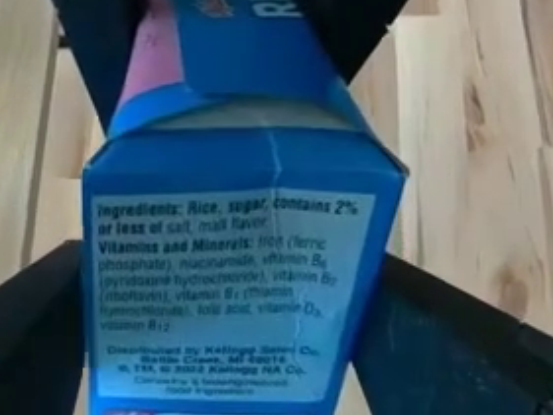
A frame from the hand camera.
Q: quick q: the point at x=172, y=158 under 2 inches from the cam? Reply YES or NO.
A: NO
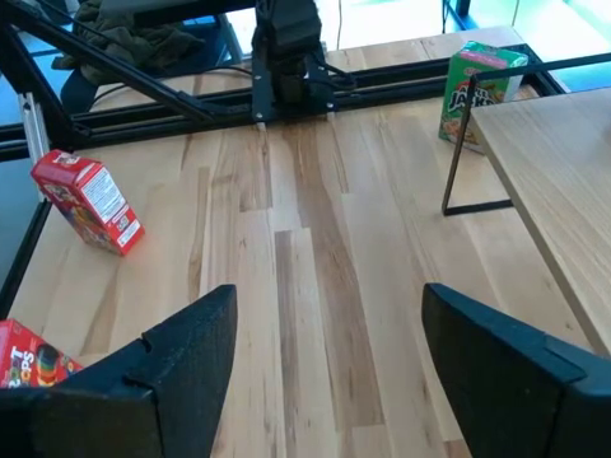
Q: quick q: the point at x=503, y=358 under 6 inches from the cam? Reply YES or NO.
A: YES
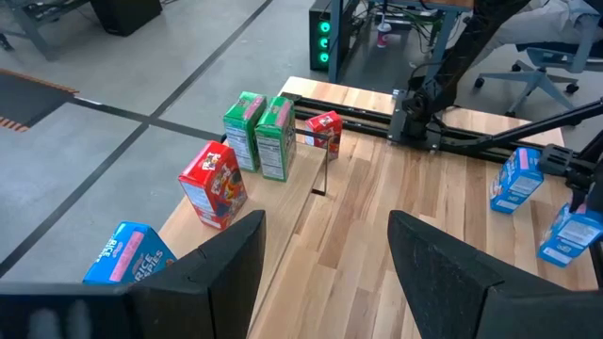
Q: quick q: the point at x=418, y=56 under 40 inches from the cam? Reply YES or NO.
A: NO
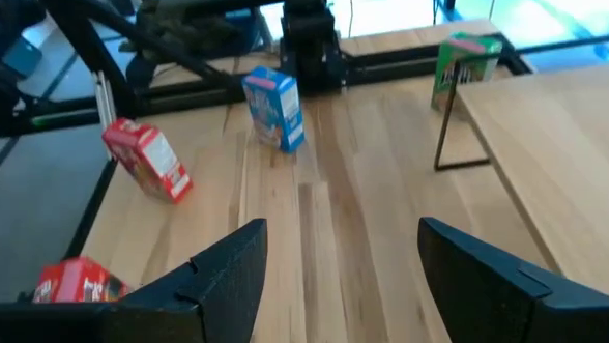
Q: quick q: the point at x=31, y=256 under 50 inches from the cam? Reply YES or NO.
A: YES
